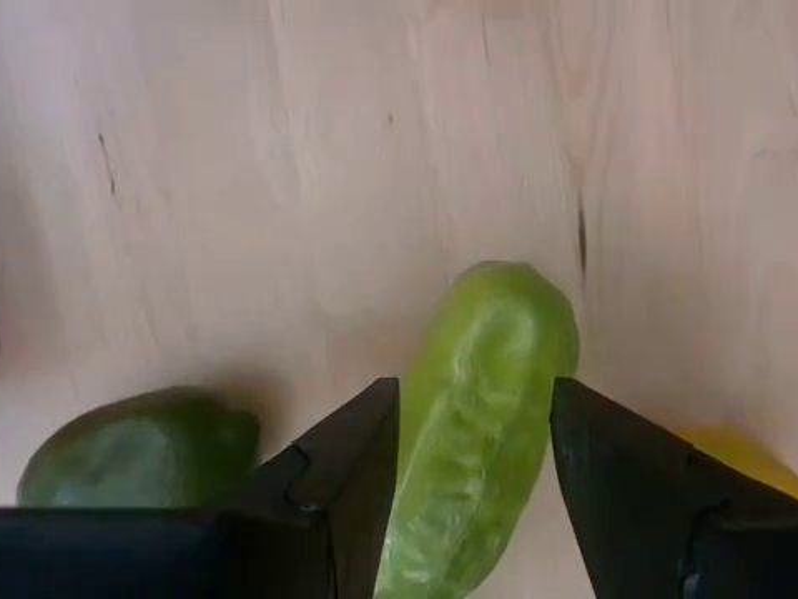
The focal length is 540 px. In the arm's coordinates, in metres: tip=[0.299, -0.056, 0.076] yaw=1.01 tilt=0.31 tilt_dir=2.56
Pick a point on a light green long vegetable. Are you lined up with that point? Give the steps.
Light green long vegetable: pixel (476, 415)
Where the gripper would land: (468, 368)
Error right in the picture ≈ 0.002 m
Error up in the picture ≈ -0.012 m
Picture right, in the arm's axes = (cos(yaw), sin(yaw)) = (cos(1.01), sin(1.01)) = (0.532, 0.847)
Picture up, in the arm's axes = (-sin(yaw), cos(yaw)) = (-0.847, 0.532)
Move = error right * picture right + error up * picture up = 0.002 * (0.532, 0.847) + (-0.012) * (-0.847, 0.532) = (0.011, -0.005) m
Target = tip + move = (0.299, -0.056) + (0.011, -0.005) = (0.310, -0.061) m
Distance to move = sqrt(0.011^2 + (-0.005)^2) = 0.012 m
Lined up (within 0.02 m)? 0.012 < 0.02, so yes
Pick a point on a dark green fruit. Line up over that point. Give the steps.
Dark green fruit: pixel (145, 450)
Where the gripper would land: (468, 368)
Error right in the picture ≈ -0.093 m
Error up in the picture ≈ -0.023 m
Picture right, in the arm's axes = (cos(yaw), sin(yaw)) = (cos(1.01), sin(1.01)) = (0.532, 0.847)
Picture up, in the arm's axes = (-sin(yaw), cos(yaw)) = (-0.847, 0.532)
Move = error right * picture right + error up * picture up = -0.093 * (0.532, 0.847) + (-0.023) * (-0.847, 0.532) = (-0.030, -0.091) m
Target = tip + move = (0.299, -0.056) + (-0.030, -0.091) = (0.269, -0.147) m
Distance to move = sqrt((-0.030)^2 + (-0.091)^2) = 0.096 m
Lined up before moving (within 0.02 m)? 0.096 >= 0.02, so no
